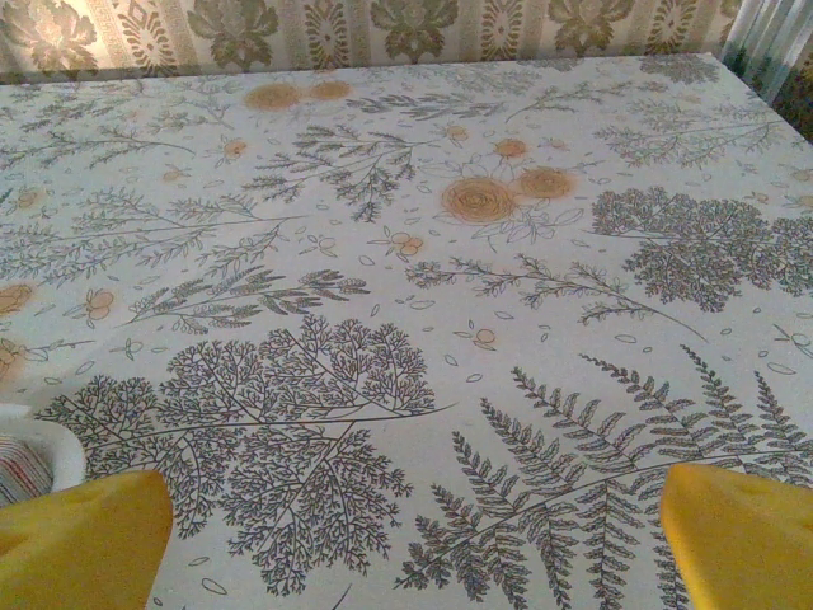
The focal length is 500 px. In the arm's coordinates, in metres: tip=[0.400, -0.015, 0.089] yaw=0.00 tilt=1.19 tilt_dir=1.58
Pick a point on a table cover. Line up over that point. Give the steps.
Table cover: at (413, 320)
Where the gripper would land: (420, 593)
Gap right in the image ~ -0.001 m
Gap up in the image ~ 0.105 m
Image right, in the arm's axes = (cos(yaw), sin(yaw)) = (cos(0.00), sin(0.00)) = (1.000, 0.000)
Image up, in the arm's axes = (-sin(yaw), cos(yaw)) = (0.000, 1.000)
Move = gap right * image right + gap up * image up = -0.001 * (1.000, 0.000) + 0.105 * (0.000, 1.000) = (-0.001, 0.105) m
Target = tip + move = (0.400, -0.015) + (-0.001, 0.105) = (0.399, 0.090) m
Length of the move = sqrt((-0.001)**2 + 0.105**2) = 0.105 m
Lined up already (within 0.02 m)? 0.105 >= 0.02, so no
